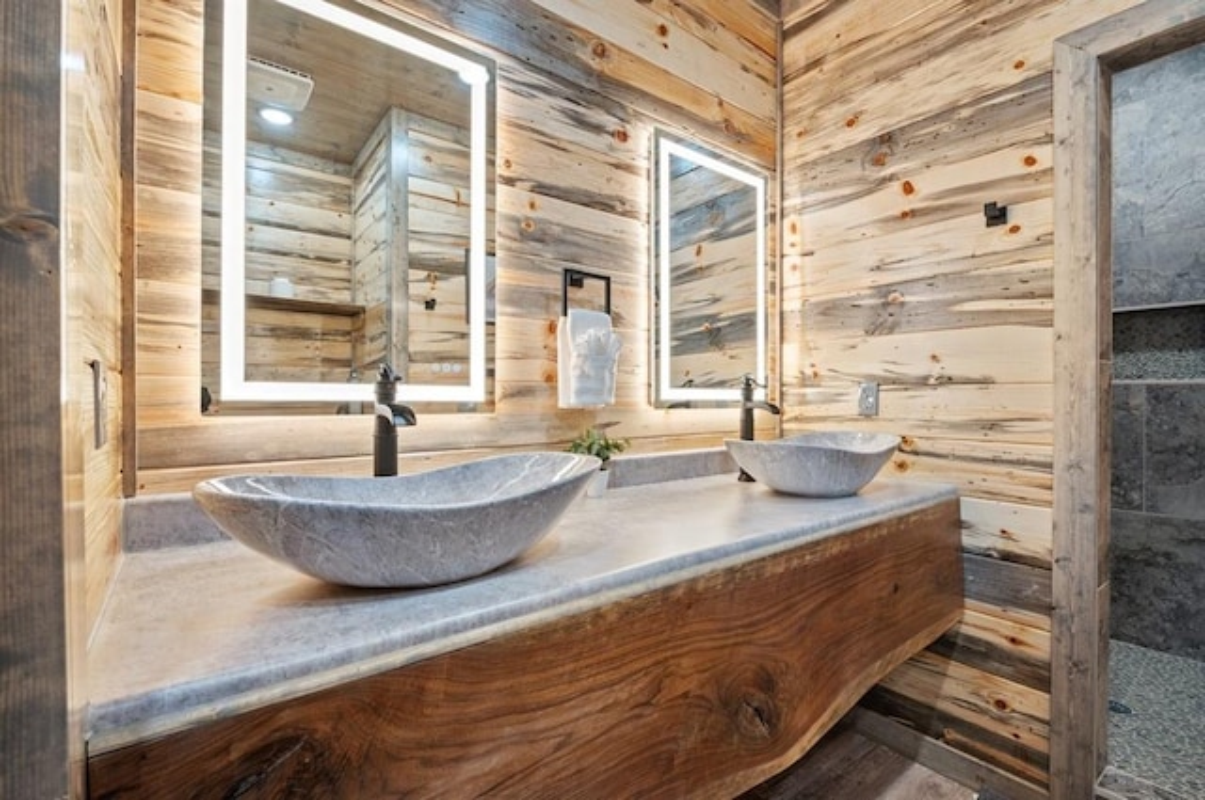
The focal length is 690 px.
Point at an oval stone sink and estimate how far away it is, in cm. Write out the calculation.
Location: (400, 516)
Edge pixels: (223, 528), (584, 486)
Span in the image = √((584 − 223)² + (528 − 486)²) = 363 px
Physical span ≈ 56.5 cm
Distance from the camera = focal length × physical span / span in the image = 690 × 56.5 / 363 = 107.4 cm
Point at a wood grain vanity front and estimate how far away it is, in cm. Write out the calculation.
Location: (601, 688)
Edge pixels: (96, 793), (955, 605)
Span in the image = √((955 − 96)² + (793 − 605)²) = 879 px
Physical span ≈ 150.8 cm
Distance from the camera = focal length × physical span / span in the image = 690 × 150.8 / 879 = 118.4 cm
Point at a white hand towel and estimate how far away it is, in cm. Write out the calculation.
Location: (586, 360)
Edge pixels: (586, 311), (586, 407)
Span in the image = 407 − 311 = 96 px
Physical span ≈ 29.0 cm
Distance from the camera = focal length × physical span / span in the image = 690 × 29.0 / 96 = 208.4 cm
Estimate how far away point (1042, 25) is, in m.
2.103
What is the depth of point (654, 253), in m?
2.409
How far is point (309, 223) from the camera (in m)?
1.690
